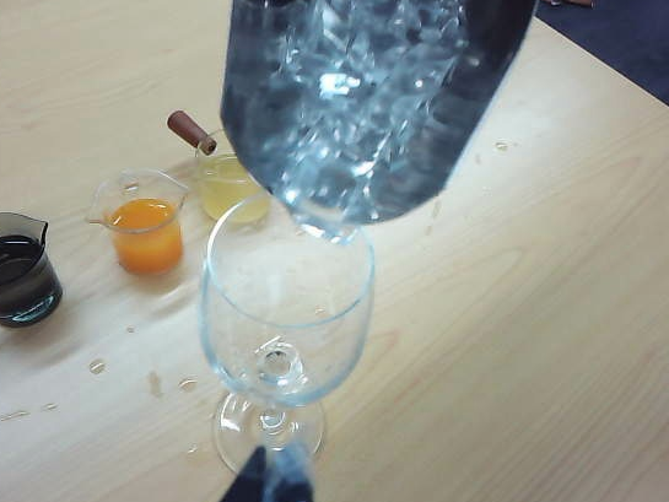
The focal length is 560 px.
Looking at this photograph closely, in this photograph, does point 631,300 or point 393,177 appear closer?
point 393,177

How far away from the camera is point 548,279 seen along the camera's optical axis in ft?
1.566

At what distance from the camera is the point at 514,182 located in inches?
21.34

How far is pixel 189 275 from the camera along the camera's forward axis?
1.418 ft

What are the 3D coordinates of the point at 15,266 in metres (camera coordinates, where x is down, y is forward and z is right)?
(0.010, 0.359, -0.206)

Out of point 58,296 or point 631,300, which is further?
point 631,300

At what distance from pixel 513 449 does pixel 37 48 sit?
571mm

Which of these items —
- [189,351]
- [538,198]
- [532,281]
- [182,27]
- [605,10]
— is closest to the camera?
[189,351]

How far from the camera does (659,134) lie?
61.6 cm

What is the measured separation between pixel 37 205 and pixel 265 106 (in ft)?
1.045

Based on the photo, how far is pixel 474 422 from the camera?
394 millimetres

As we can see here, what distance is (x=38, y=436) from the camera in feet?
1.146

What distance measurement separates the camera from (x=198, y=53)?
59.1 cm

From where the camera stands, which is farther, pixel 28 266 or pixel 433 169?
pixel 28 266

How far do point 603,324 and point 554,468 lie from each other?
0.441 feet

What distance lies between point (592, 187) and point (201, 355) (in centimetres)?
40.4

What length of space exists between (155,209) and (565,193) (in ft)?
1.243

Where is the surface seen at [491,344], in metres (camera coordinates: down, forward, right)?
(0.072, 0.433, 0.121)

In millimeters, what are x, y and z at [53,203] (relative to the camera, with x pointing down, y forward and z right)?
(-39, 454, -230)

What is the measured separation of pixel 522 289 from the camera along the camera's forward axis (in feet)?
1.534

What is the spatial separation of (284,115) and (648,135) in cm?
53.8

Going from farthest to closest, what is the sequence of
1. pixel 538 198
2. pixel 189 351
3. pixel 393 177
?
1. pixel 538 198
2. pixel 189 351
3. pixel 393 177

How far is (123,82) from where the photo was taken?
54.9 cm
